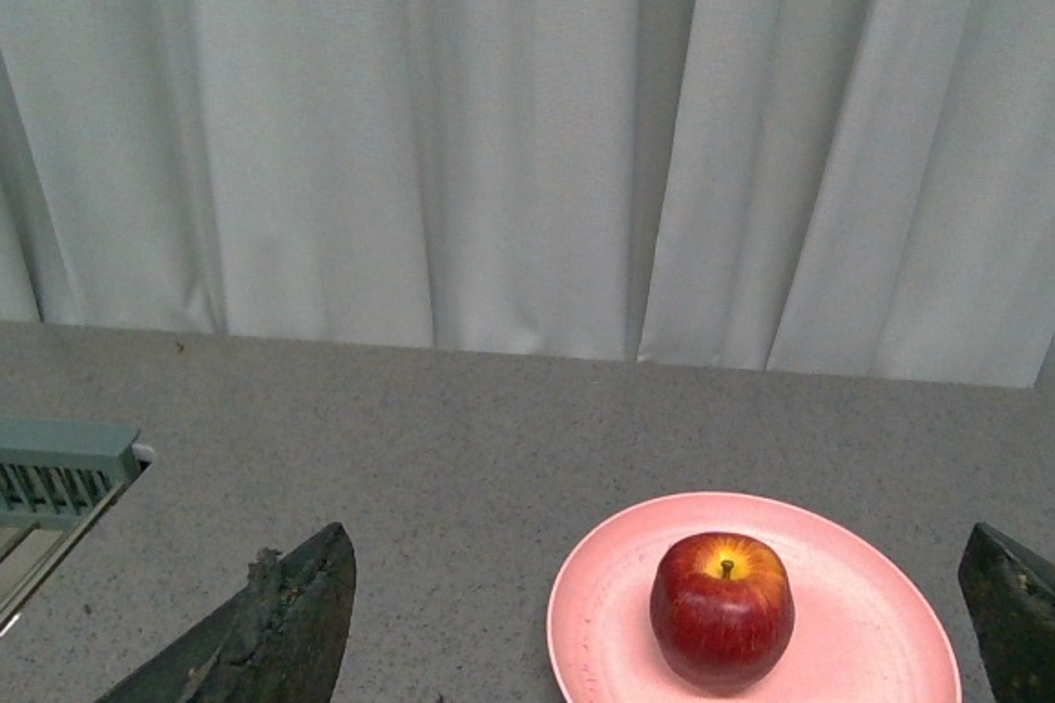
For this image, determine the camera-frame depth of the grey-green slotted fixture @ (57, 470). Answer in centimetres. about 56.2 centimetres
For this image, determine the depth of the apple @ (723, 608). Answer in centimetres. about 35.9 centimetres
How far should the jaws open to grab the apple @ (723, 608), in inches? about 2.9 inches
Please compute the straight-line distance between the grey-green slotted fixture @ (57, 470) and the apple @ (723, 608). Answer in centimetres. about 52.3 centimetres
